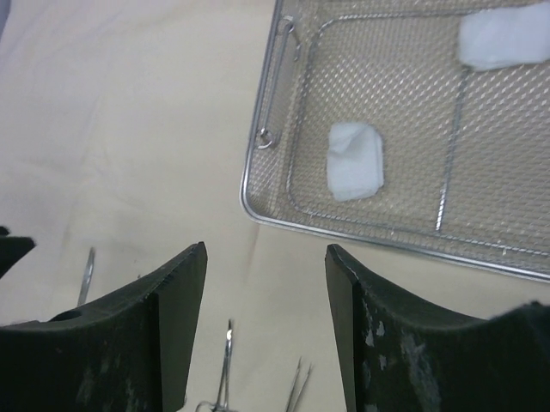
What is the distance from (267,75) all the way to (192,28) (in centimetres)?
18.8

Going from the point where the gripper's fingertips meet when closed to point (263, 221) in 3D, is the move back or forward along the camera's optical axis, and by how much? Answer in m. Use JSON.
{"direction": "forward", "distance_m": 0.143}

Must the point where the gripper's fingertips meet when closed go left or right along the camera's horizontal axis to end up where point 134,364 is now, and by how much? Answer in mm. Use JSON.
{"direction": "left", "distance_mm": 27}

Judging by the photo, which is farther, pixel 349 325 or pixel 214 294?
pixel 214 294

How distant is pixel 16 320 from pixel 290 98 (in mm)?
525

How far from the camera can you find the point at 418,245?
0.302 m

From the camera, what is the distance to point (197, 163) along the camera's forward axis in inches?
15.92

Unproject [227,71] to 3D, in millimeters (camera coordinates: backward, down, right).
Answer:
(-400, -163, -60)

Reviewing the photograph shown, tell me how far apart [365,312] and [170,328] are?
58 mm

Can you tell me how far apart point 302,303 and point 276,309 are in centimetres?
2.9

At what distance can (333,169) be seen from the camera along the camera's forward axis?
33.0 cm

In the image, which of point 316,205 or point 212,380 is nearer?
point 316,205

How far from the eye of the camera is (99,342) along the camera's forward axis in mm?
62

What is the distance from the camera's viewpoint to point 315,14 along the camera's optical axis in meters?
0.363

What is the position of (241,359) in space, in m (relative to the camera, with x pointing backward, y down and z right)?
(-0.361, 0.163, -0.040)

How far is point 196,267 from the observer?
13.1 centimetres

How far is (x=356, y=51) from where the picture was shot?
34.4cm

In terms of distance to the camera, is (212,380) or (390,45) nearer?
(390,45)

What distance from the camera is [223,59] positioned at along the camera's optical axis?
403 mm

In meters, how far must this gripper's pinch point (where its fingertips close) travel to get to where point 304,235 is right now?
0.201

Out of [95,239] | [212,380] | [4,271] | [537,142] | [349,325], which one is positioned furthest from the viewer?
[95,239]

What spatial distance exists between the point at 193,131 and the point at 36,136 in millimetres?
303

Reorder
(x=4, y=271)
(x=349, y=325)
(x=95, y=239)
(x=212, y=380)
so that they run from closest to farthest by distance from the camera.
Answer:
1. (x=349, y=325)
2. (x=4, y=271)
3. (x=212, y=380)
4. (x=95, y=239)

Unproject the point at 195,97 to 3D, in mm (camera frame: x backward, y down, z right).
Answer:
(-414, -137, -102)

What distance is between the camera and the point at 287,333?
345 millimetres

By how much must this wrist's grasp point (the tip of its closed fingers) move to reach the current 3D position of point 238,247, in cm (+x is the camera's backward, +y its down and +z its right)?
(-22.5, 2.4, -3.8)

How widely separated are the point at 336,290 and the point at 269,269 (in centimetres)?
24.5
